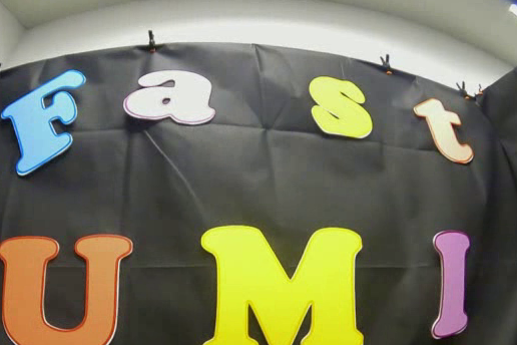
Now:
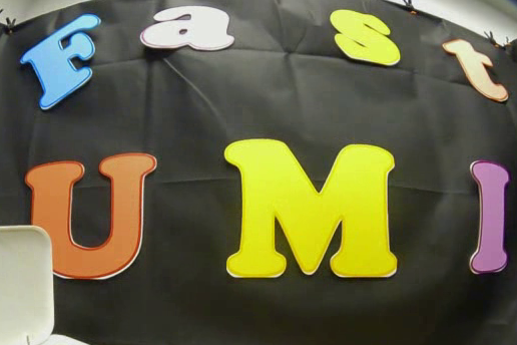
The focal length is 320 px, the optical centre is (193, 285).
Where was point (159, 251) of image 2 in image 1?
[134, 334]
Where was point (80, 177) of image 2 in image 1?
[55, 255]
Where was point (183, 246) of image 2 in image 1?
[158, 329]
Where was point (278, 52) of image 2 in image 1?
[256, 128]
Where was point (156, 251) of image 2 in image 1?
[131, 334]
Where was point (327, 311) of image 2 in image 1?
out of view
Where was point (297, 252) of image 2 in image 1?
[269, 336]
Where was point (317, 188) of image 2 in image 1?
[288, 274]
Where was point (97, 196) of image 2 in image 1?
[72, 276]
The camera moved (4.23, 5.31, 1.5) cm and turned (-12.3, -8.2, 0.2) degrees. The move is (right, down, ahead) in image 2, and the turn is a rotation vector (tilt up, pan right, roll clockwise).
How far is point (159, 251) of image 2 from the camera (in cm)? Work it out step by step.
Match in image 1: (134, 334)
Lens distortion: too large to triangulate
Estimated depth ≈ 65.9 cm
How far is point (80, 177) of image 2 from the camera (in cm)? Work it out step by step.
Match in image 1: (55, 255)
Lens distortion: too large to triangulate
Estimated depth ≈ 66.0 cm
